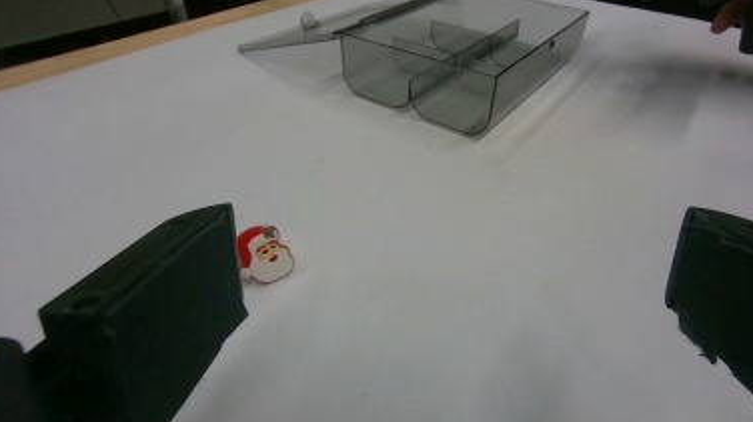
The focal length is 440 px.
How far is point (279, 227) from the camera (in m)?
0.217
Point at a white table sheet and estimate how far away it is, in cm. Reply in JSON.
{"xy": [467, 323], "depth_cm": 17.8}
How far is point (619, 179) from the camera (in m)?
0.260
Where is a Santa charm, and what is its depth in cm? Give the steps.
Location: (267, 259)
Edge pixels: (262, 227), (269, 283)
Apparent size = √((269 − 262)² + (283 − 227)²) = 56 px
Physical size ≈ 2.5 cm
Depth = focal length × physical size ÷ apparent size = 440 × 2.5 ÷ 56 = 19.6 cm
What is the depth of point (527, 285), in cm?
19.5
